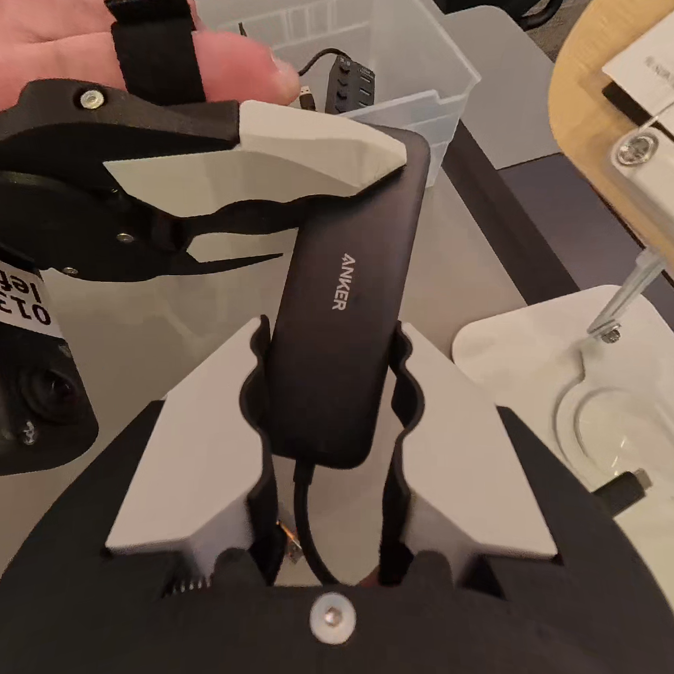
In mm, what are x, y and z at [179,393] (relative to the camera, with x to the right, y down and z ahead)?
(-40, 14, 93)

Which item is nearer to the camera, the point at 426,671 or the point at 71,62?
the point at 426,671

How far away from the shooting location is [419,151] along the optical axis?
0.140 meters

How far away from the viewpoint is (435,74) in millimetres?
336

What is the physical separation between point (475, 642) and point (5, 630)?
0.063m

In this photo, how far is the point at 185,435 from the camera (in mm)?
81

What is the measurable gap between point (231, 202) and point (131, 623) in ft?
0.392

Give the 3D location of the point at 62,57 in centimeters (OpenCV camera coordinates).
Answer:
(-8.1, -8.1, 11.4)

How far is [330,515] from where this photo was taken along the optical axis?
25.0 cm

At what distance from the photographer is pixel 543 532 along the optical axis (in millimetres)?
63

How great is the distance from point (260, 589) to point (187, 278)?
331mm

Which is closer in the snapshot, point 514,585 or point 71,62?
point 514,585

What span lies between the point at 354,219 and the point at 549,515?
10.4cm

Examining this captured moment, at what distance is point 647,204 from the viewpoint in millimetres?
139

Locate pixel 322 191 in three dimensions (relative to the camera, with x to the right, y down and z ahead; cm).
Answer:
(-0.5, -4.8, 12.9)

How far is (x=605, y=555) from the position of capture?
0.196 feet

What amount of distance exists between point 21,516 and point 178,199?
0.275 metres

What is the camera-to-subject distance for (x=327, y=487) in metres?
0.258

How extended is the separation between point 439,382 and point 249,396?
50 mm

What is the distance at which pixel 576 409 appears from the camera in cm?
26.8
